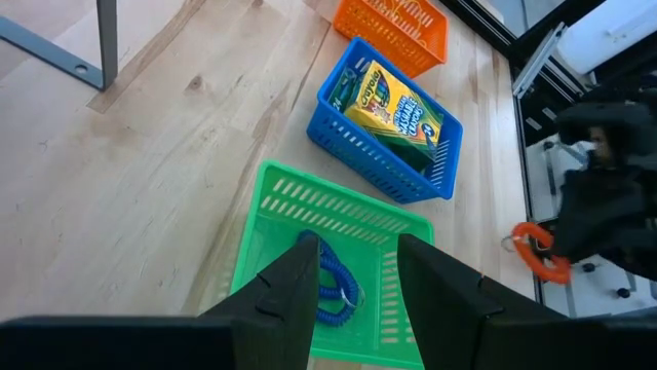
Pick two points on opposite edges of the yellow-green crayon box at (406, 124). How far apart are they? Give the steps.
True span: about 9.5 cm
Opposite edges: (356, 85), (435, 147)
Span in the image = sqrt((435 - 356)^2 + (147 - 85)^2) = 100 px
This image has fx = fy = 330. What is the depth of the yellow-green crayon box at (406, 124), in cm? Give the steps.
Distance = focal length * true span / span in the image = 330 * 9.5 / 100 = 31.4 cm
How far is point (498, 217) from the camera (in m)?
0.423
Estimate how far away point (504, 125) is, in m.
0.540
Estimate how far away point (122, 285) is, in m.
0.194
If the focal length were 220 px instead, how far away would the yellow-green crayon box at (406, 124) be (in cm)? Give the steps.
Distance = focal length * true span / span in the image = 220 * 9.5 / 100 = 20.9 cm
